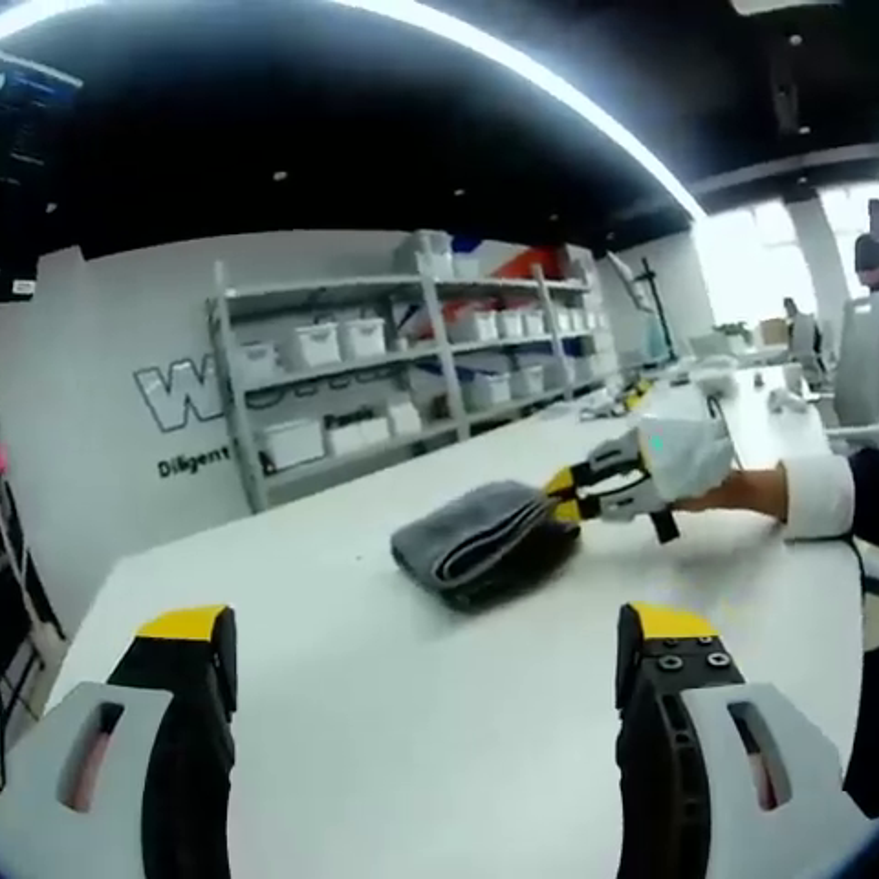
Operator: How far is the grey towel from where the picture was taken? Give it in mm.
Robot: 345 mm
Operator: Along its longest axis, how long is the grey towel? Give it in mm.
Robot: 159 mm
